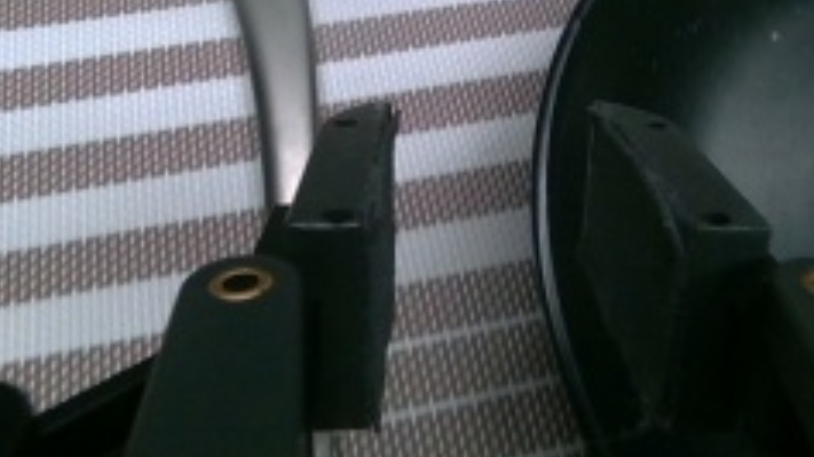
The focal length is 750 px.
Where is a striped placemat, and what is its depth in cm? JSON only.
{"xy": [36, 56], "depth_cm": 17.3}
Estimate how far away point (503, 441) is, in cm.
13.9
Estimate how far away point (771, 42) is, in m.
0.17
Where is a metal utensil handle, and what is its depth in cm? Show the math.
Pixel: (273, 49)
Endpoints: (251, 79), (315, 68)
Size in pixels = √((315 - 251)² + (79 - 68)²) = 65 px
Physical size ≈ 1.5 cm
Distance from the camera = focal length · physical size / size in pixels = 750 · 1.5 / 65 = 17.3 cm
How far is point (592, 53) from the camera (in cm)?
15.3
